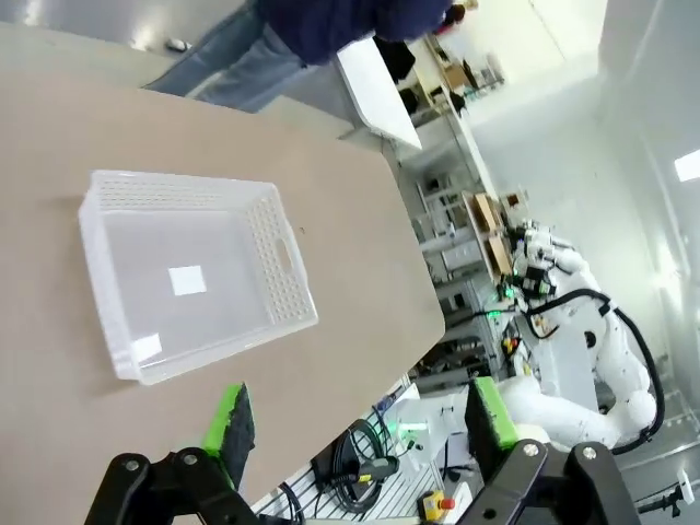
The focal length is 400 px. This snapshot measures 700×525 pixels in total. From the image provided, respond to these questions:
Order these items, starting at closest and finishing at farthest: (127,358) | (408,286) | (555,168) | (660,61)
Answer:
(127,358), (408,286), (660,61), (555,168)

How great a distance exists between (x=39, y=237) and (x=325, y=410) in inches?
18.86

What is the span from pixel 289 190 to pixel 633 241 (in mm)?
4506

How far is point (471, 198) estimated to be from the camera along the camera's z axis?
232.5cm

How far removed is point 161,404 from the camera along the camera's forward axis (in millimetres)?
387

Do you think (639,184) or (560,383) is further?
(639,184)

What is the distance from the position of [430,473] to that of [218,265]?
99.0 cm

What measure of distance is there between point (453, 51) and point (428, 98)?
687 millimetres

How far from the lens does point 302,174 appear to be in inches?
30.47

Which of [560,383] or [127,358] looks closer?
[127,358]

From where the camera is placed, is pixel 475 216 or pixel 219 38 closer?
pixel 219 38

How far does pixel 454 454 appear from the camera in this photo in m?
1.269

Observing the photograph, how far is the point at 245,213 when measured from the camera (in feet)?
1.930

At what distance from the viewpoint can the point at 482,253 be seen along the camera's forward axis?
226.0 centimetres

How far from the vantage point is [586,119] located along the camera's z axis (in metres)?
3.652

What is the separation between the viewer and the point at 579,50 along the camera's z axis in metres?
3.158

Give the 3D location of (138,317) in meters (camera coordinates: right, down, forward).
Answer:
(-0.236, 0.055, 0.399)

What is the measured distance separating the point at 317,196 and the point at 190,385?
1.577 ft

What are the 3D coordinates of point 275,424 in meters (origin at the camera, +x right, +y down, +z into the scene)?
(-0.103, 0.217, 0.513)

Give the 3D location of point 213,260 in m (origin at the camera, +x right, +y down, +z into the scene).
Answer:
(-0.186, -0.010, 0.521)

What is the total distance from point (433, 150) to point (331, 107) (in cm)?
142.9

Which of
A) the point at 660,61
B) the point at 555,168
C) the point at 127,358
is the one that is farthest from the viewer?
the point at 555,168

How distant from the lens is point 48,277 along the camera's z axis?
0.319 meters
